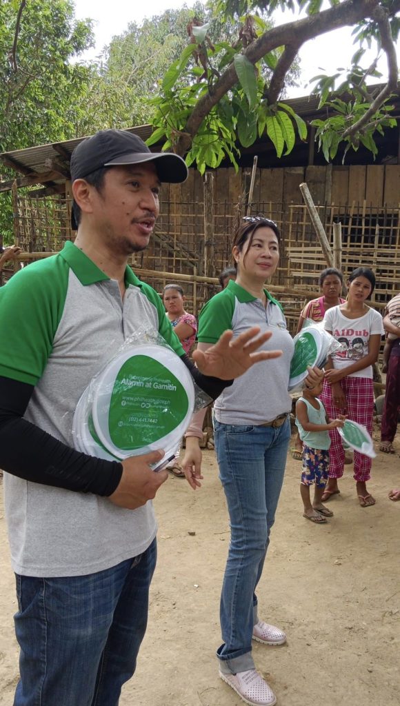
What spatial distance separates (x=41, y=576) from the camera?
121cm

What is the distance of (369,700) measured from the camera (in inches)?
87.7

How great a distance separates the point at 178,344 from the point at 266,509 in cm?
87

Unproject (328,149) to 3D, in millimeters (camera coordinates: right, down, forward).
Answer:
(778, -1233, 3287)

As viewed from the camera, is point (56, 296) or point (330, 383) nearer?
point (56, 296)

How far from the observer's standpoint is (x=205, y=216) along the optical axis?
6.06m

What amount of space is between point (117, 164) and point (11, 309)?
1.44 ft

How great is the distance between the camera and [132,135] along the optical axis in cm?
137

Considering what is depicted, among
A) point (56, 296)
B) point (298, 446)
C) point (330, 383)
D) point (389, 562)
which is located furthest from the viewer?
point (298, 446)

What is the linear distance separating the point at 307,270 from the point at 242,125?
470 centimetres

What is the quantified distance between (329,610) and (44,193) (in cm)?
894

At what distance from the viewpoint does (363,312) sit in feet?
14.2

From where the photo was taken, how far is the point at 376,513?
4125mm

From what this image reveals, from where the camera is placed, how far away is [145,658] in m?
2.50

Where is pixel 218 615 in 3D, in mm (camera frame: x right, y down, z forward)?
(95, 1370, 2838)

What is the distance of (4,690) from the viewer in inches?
90.0

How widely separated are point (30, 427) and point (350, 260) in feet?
22.7

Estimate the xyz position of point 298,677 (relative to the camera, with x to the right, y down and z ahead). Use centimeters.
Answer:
(43, 141, 237)

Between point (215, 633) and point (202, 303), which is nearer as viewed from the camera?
point (215, 633)

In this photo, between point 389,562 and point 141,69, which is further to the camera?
point 141,69

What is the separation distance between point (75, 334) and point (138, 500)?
412mm

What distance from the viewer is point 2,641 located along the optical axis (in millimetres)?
2633

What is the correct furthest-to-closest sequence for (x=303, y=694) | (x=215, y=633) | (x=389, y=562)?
(x=389, y=562) > (x=215, y=633) > (x=303, y=694)
